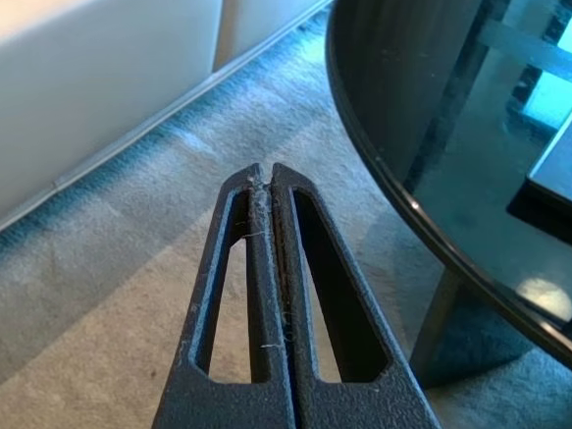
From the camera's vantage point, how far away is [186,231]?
109.6cm

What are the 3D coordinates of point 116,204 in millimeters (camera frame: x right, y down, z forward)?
(-298, -16, 1109)

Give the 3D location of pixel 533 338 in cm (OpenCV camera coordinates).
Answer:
(17.4, 8.9, 47.9)

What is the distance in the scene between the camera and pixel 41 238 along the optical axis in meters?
1.027

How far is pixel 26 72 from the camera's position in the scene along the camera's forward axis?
0.733m

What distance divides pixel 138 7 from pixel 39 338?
0.485 meters

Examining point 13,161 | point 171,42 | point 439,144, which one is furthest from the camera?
point 171,42

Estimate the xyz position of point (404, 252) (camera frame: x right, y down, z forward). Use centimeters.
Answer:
(20.0, 6.7, 113.2)

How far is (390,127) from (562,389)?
0.581 m

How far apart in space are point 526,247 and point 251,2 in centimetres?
75.0

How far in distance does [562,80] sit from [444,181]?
0.238m

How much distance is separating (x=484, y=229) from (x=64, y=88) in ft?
1.799

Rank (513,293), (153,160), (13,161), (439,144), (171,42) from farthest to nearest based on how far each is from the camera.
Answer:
(153,160) → (171,42) → (13,161) → (439,144) → (513,293)

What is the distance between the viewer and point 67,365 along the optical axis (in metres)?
0.870

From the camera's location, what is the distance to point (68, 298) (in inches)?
37.39

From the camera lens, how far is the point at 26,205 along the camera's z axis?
881 mm

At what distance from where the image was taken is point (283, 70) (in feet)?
4.817

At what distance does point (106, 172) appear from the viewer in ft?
3.828

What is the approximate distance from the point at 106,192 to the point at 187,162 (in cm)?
17.2

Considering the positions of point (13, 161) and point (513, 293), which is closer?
point (513, 293)

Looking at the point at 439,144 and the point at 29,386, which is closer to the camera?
the point at 439,144

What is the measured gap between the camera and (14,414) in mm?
806

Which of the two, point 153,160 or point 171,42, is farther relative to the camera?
point 153,160
